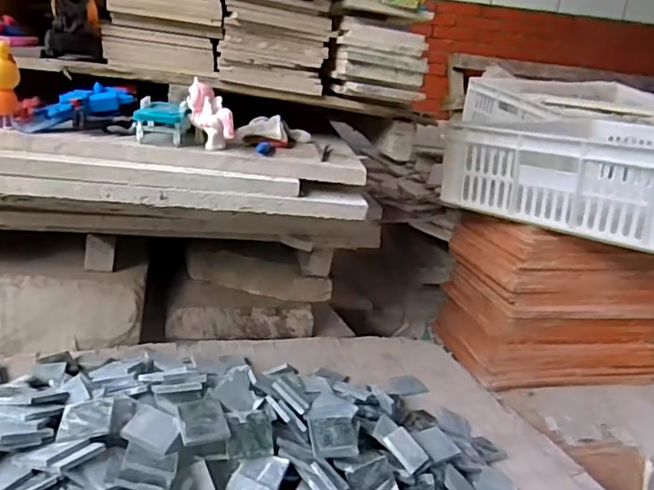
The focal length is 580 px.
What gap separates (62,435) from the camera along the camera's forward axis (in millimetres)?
561

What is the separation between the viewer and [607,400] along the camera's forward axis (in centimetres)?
98.1

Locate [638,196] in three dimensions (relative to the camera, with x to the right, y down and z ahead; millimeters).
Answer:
(423, -65, 782)

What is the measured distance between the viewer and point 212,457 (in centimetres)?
62.1

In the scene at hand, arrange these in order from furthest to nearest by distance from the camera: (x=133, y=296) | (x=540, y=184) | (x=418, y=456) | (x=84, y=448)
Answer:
(x=133, y=296)
(x=540, y=184)
(x=418, y=456)
(x=84, y=448)

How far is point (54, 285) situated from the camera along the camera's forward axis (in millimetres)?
935

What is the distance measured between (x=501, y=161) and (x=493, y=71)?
74.9cm

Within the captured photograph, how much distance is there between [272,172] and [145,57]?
0.26m

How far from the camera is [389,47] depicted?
77.0 cm

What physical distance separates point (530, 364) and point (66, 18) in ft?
2.99

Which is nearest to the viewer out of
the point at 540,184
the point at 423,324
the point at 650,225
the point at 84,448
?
the point at 84,448

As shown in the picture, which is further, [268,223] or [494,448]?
[268,223]

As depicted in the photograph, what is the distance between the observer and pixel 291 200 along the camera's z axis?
0.71 metres

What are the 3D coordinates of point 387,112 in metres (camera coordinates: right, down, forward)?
(0.091, -0.199, 0.866)

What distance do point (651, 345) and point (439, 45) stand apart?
5.231ft

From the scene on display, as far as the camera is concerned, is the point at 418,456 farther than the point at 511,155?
No

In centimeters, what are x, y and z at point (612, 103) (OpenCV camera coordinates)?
(86.1, -42.6, 173.5)

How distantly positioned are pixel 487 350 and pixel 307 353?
0.32 m

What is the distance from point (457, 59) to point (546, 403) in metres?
1.64

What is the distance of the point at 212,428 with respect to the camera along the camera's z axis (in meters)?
0.60

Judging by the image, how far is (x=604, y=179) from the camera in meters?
0.80

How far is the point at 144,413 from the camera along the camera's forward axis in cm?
60.7

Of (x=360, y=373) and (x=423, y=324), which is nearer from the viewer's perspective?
(x=360, y=373)
